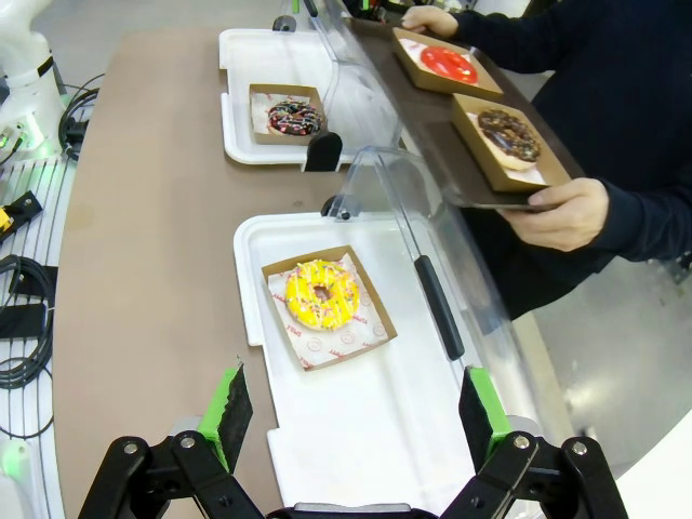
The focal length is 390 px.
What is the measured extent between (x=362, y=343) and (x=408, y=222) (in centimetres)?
18.5

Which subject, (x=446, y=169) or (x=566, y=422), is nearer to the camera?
(x=446, y=169)

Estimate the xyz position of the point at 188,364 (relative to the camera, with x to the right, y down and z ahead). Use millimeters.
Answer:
(-184, 112, 423)

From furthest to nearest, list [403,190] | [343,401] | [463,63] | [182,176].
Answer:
1. [182,176]
2. [463,63]
3. [343,401]
4. [403,190]

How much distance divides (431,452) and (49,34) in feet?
10.29

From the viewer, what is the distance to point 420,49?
1.604 ft

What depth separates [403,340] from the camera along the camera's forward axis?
509mm

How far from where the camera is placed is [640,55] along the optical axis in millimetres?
379

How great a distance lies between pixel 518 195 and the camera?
38.3cm

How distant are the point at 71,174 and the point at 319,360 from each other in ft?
2.15

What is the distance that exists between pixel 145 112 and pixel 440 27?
539 mm

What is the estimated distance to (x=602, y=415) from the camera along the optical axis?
5.415 feet

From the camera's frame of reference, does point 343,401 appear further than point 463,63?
No

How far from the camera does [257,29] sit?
789 mm

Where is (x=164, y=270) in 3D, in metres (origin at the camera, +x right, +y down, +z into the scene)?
(-0.236, 0.003, 0.472)

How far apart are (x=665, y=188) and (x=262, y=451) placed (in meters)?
0.63

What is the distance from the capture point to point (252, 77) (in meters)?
0.70

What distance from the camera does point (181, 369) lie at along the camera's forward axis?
41.8 cm

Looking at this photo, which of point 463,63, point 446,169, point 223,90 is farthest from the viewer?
point 223,90

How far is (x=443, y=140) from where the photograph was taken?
405 mm

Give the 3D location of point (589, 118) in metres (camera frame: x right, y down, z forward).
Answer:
(0.366, -0.226, 0.479)

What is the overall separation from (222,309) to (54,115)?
66.2 centimetres

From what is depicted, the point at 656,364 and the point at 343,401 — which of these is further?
the point at 656,364
